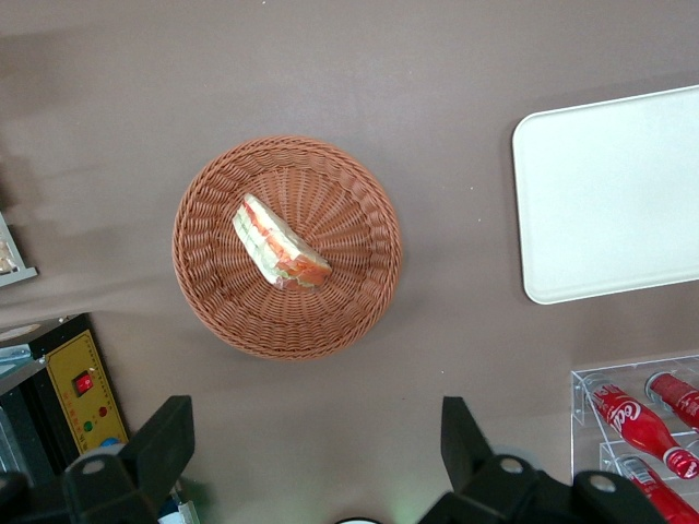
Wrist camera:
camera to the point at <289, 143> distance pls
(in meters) 0.515 m.
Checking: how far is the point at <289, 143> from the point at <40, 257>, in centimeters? ~39.8 cm
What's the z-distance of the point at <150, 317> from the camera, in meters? Roughly 0.617 m.
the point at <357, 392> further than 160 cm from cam No
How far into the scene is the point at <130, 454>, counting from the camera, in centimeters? Looks like 11.3 cm.
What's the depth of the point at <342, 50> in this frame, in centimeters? Looks like 53.9 cm.
